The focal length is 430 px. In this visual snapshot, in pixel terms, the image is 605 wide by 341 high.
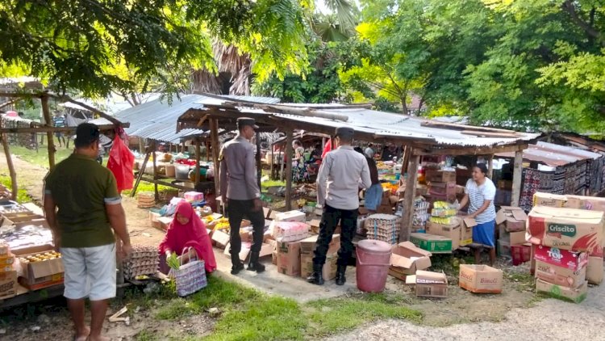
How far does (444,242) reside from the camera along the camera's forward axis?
273 inches

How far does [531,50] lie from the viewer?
449 inches

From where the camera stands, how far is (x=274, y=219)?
316 inches

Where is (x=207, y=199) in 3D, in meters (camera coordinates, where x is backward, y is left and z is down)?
(-10.11, 2.21, 0.67)

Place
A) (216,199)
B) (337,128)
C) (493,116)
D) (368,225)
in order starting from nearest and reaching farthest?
(337,128), (368,225), (216,199), (493,116)

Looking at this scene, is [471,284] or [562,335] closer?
[562,335]

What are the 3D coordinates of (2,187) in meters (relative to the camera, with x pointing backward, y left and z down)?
(-9.02, 6.25, 0.34)

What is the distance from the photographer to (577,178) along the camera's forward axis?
1333cm

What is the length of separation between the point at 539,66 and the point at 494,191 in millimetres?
5899

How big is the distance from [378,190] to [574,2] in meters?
7.97

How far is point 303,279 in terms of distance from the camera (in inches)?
237

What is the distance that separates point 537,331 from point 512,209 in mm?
3872

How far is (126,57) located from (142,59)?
0.18 meters

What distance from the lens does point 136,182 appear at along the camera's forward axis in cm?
1189

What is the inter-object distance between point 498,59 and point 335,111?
4.82m

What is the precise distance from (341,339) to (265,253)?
8.83 ft

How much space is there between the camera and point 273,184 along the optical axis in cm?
1504

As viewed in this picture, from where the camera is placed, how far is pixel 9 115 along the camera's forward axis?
20109 millimetres

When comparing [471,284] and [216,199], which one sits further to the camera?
[216,199]

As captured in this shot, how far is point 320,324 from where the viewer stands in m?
4.58

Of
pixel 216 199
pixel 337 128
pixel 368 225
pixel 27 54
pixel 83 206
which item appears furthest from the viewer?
pixel 216 199

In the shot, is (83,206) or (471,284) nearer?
(83,206)

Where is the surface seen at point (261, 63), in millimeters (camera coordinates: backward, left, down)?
(-5043, 474, -1243)
